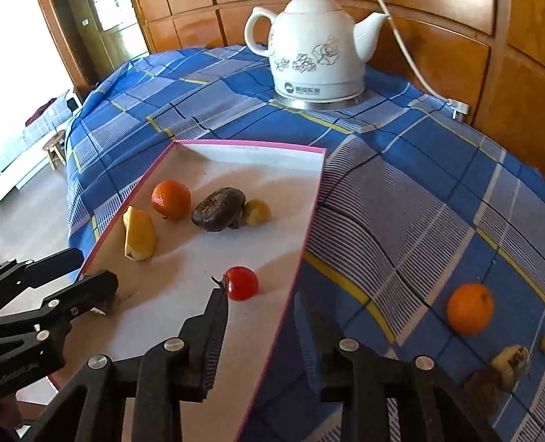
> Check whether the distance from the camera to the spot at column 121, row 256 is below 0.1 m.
no
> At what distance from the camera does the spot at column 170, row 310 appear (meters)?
0.190 m
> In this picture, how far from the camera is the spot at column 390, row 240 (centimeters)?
20.7 cm
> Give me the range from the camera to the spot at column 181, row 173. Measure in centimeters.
29.5 cm
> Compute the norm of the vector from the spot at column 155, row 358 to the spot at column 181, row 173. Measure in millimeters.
261 mm
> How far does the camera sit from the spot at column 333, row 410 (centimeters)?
12.3 cm
